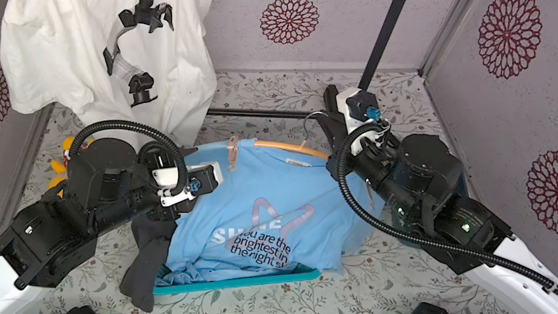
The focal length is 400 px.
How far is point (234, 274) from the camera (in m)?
0.77
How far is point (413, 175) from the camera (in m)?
0.47
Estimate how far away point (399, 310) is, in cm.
80.6
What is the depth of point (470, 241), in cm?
46.2
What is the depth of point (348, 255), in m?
0.88
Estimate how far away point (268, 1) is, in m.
1.10
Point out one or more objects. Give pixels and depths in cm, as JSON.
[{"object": "white t-shirt", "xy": [59, 22], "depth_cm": 65.6}]
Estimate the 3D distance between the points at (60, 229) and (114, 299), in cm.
46.5
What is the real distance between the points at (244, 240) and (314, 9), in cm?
67.9
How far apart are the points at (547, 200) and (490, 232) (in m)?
0.51
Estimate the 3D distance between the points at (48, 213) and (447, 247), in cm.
46.8
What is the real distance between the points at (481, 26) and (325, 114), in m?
0.69
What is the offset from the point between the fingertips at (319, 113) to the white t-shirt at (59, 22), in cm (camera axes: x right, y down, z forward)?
-43.1, -15.0, 0.5
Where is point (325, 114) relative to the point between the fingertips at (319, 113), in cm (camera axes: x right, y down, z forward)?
0.4, 0.2, -2.0
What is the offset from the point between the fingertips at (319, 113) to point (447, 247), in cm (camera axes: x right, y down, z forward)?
10.6, 15.8, -18.2
